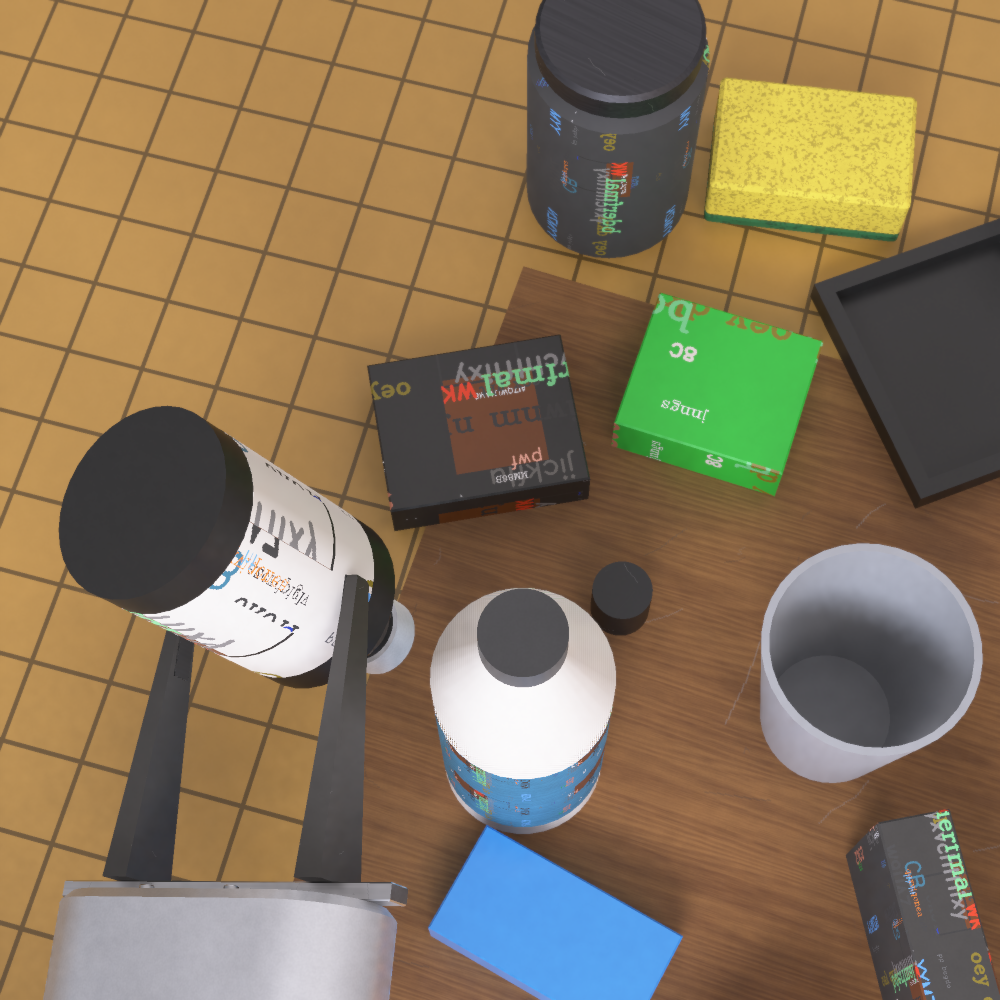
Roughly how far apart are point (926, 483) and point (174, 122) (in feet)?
1.273

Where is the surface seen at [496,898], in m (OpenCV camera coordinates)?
(-0.001, 0.155, 0.714)

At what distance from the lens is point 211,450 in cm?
58.4

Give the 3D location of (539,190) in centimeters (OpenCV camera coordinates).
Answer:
(1.8, -13.7, 81.4)

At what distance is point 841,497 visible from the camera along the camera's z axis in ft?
2.624

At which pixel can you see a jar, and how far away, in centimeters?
[613,120], 73.6 centimeters

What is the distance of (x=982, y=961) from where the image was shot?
25.96 inches

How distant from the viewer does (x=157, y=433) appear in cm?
59.8

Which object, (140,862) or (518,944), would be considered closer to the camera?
(140,862)

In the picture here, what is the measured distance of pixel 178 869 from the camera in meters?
0.746

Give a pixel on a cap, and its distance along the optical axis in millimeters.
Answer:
(621,598), 759 millimeters

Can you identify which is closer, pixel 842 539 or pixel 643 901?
pixel 643 901

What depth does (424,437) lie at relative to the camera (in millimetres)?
785

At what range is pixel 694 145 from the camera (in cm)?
79.1

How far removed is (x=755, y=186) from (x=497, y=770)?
1.030ft

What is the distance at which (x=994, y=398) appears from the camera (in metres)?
0.812

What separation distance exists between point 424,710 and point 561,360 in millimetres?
162

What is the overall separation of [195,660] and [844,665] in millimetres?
273

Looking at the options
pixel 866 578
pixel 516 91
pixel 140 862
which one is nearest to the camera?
pixel 140 862
